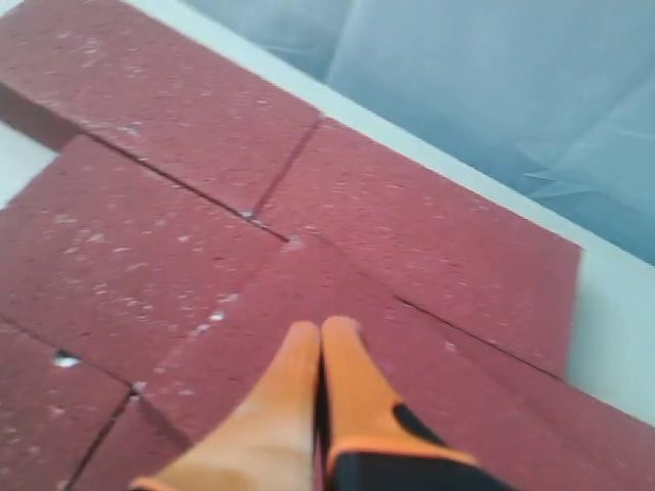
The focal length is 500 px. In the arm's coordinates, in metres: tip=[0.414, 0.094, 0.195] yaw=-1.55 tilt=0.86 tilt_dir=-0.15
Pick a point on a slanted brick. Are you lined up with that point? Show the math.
Slanted brick: at (255, 306)
Going straight down, the gripper lands at: (253, 433)
Offset right in the image ~ -0.008 m
Offset up in the image ~ 0.053 m
Image right, in the arm's axes = (cos(yaw), sin(yaw)) = (cos(-1.55), sin(-1.55)) = (0.021, -1.000)
Image up, in the arm's axes = (-sin(yaw), cos(yaw)) = (1.000, 0.021)
Move = offset right * image right + offset up * image up = -0.008 * (0.021, -1.000) + 0.053 * (1.000, 0.021) = (0.053, 0.009) m
New position = tip + move = (0.414, 0.094) + (0.053, 0.009) = (0.467, 0.103) m
Length of the move = sqrt(0.053**2 + 0.009**2) = 0.054 m
Lined up (within 0.02 m)? 0.054 >= 0.02, so no
